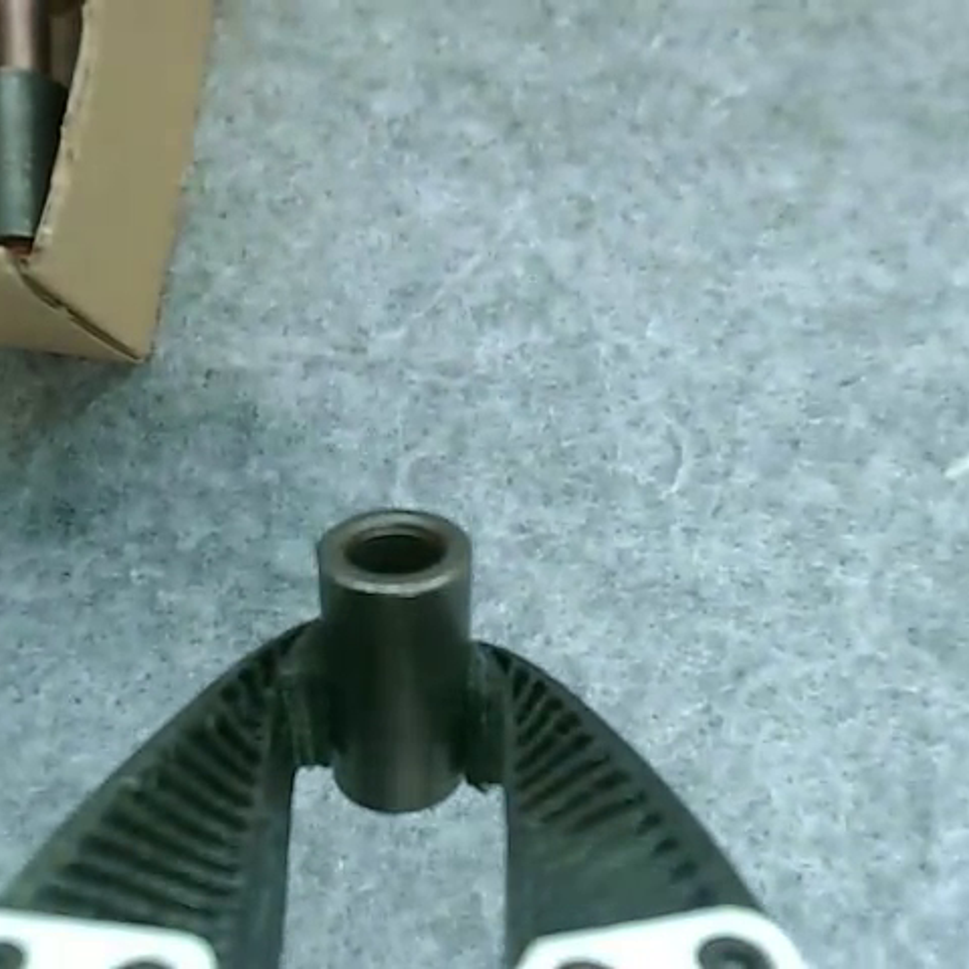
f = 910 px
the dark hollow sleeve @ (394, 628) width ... 1.8 centimetres
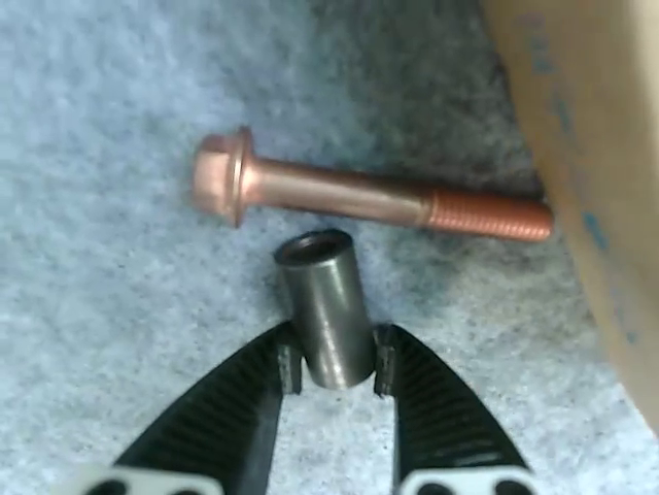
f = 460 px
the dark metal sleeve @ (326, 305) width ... 1.7 centimetres
